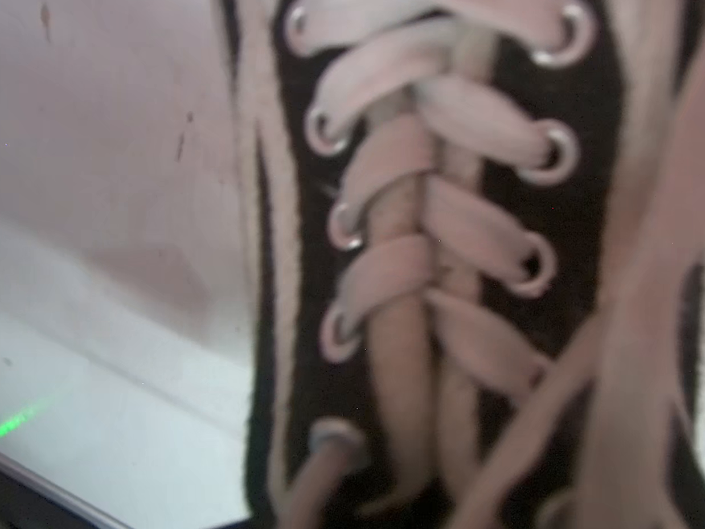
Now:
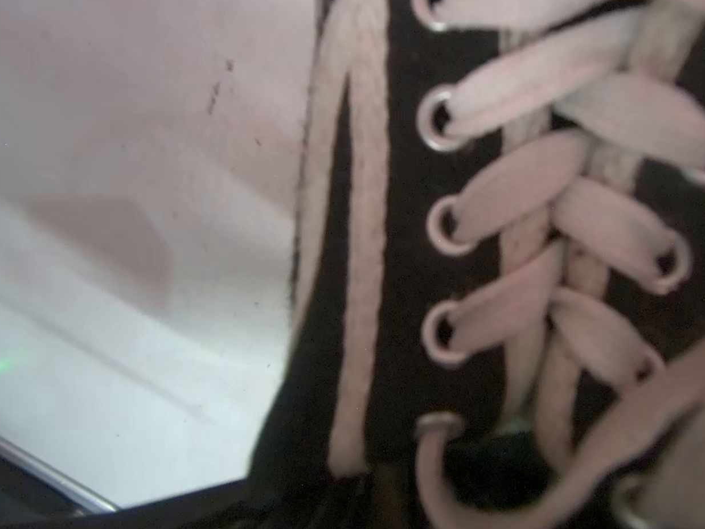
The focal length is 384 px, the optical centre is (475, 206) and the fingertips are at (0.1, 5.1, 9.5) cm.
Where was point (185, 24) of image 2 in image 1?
[151, 87]
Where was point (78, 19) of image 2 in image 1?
[70, 91]
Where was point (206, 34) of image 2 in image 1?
[170, 92]
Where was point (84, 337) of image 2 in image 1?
[135, 372]
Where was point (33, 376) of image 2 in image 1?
[79, 413]
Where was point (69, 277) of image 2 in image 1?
[124, 315]
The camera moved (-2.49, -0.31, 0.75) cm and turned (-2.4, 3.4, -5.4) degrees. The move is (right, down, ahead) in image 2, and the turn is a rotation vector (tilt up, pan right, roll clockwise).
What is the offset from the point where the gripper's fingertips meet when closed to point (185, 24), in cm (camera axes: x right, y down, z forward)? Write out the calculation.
Match in image 1: (151, 87)
Lens distortion: small
With the camera's turn undone = (151, 87) rotated by (2.4, -3.4, 5.4) degrees = (119, 29)
Parallax in x = 119 - 185 = -66 px
Pixels from centre = 119 - 475 = -356 px
Depth = (focal length * move right - pixels from centre * move ahead) / parallax = (384 * (-2.49) - (-356) * 0.75) / (-66) = (-956.16 - (-267)) / (-66) = -689.16 / (-66) = 10.4 cm
Right of the camera ~ -7.9 cm
Down from the camera ~ -4.6 cm
From the fingertips = (right, down, depth) - fingertips = (-7.9, -4.6, 10.4) - (0.1, 5.1, 9.5) = (-8.0, -9.7, 0.9) cm
Between the fingers? no
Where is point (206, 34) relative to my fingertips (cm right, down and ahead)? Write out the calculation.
Match in image 1: (170, 92)
Lens distortion: small
With the camera's turn undone = (170, 92) rotated by (2.4, -3.4, 5.4) degrees = (140, 37)
Parallax in x = 140 - 206 = -66 px
Pixels from centre = 140 - 475 = -335 px
Depth = (focal length * move right - pixels from centre * move ahead) / parallax = (384 * (-2.49) - (-335) * 0.75) / (-66) = (-956.16 - (-251.25)) / (-66) = -704.91 / (-66) = 10.7 cm
Right of the camera ~ -7.5 cm
Down from the camera ~ -4.5 cm
From the fingertips = (right, down, depth) - fingertips = (-7.5, -4.5, 10.7) - (0.1, 5.1, 9.5) = (-7.6, -9.6, 1.2) cm
Between the fingers? no
